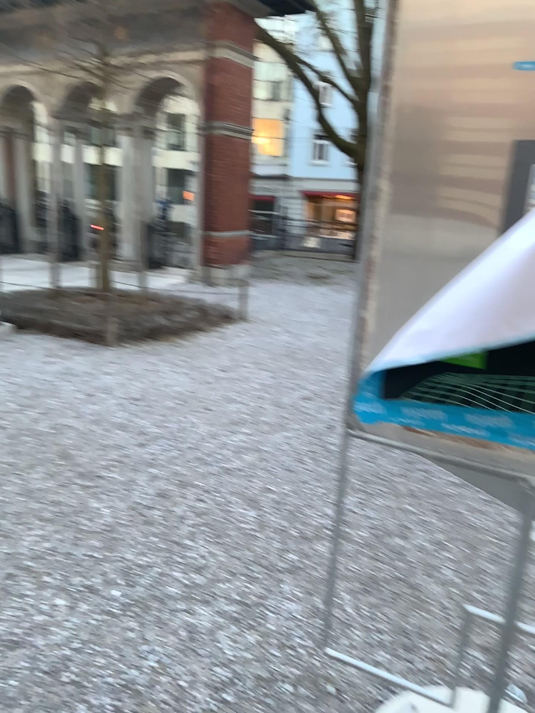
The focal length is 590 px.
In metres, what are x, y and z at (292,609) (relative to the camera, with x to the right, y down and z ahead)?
(0.10, 1.01, 2.29)

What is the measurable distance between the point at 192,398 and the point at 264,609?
260 cm

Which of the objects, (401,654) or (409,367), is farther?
(401,654)

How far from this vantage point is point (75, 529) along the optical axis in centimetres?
279

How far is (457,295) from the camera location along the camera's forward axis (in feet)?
4.09

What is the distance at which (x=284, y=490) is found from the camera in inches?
130

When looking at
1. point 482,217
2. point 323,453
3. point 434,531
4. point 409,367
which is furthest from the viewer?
point 323,453

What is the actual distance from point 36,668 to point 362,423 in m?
1.38

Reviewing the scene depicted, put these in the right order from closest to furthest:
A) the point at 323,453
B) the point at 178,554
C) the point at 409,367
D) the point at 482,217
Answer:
the point at 482,217 < the point at 409,367 < the point at 178,554 < the point at 323,453

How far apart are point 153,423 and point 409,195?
3.14 metres

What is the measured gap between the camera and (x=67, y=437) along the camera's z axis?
152 inches

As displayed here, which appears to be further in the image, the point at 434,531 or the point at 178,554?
the point at 434,531

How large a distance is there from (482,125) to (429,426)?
2.31 feet

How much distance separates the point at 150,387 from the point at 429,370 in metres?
3.80

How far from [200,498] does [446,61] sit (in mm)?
2451

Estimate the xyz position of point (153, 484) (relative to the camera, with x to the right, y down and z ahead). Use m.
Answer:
(-0.62, 0.75, 3.27)

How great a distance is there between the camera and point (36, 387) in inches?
192

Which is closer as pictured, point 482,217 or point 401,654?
point 482,217

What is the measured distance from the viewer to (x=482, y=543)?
2803mm

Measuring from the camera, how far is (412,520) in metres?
3.02

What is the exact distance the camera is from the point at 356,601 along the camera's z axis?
7.79ft

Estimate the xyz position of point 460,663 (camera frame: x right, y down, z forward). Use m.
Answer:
(0.66, 1.07, 2.02)

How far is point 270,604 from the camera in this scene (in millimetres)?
2322
